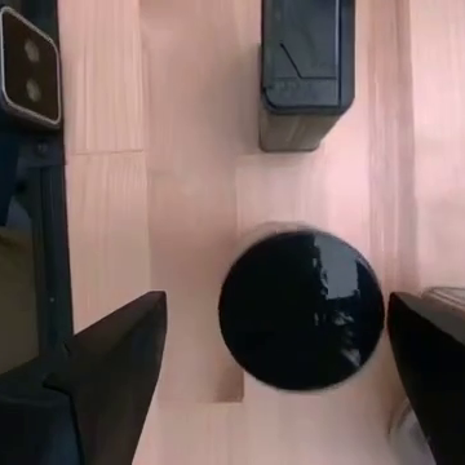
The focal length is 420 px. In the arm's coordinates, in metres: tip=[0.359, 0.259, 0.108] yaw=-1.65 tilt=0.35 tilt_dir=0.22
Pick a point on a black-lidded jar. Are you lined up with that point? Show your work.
Black-lidded jar: at (302, 302)
Where the gripper would land: (278, 304)
Offset right in the picture: about 0.006 m
Offset up in the picture: about 0.001 m
Picture right, in the arm's axes = (cos(yaw), sin(yaw)) = (cos(-1.65), sin(-1.65)) = (-0.079, -0.997)
Picture up, in the arm's axes = (-sin(yaw), cos(yaw)) = (0.997, -0.079)
Move = offset right * picture right + offset up * picture up = 0.006 * (-0.079, -0.997) + 0.001 * (0.997, -0.079) = (0.001, -0.006) m
Target = tip + move = (0.359, 0.259) + (0.001, -0.006) = (0.360, 0.253) m
Length of the move = sqrt(0.001^2 + (-0.006)^2) = 0.006 m
Lined up (within 0.02 m)? 0.006 < 0.02, so yes
